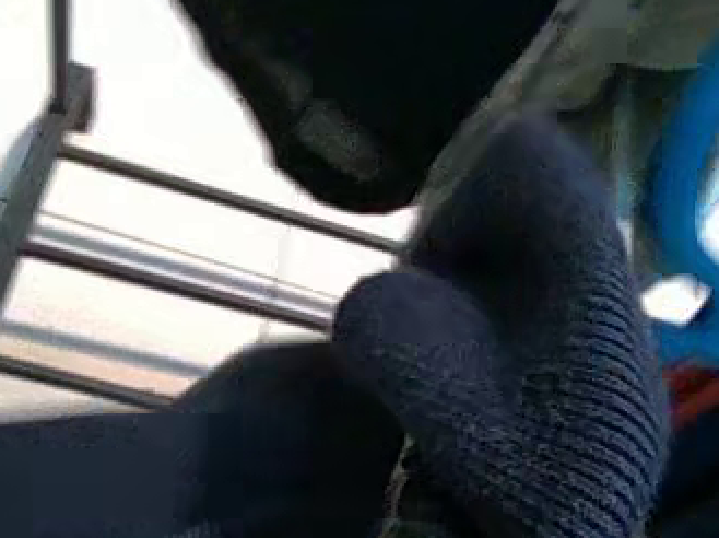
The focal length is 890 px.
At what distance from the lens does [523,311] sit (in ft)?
0.267

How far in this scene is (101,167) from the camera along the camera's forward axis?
0.867 metres

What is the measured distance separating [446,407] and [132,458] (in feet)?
0.185

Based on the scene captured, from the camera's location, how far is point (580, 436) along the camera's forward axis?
6.7 cm

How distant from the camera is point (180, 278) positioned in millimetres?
841

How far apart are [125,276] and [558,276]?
0.768 m

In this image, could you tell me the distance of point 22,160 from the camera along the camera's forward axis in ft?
2.727

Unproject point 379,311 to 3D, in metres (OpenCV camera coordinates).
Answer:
(0.002, 0.004, 0.086)

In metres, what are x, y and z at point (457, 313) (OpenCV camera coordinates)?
(0.009, 0.004, 0.085)

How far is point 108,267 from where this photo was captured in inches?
31.97

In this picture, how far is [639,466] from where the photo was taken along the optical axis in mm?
66

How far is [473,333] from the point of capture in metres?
0.082

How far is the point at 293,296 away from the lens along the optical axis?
2.884 feet

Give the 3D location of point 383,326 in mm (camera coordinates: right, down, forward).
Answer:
(2, 6, 84)
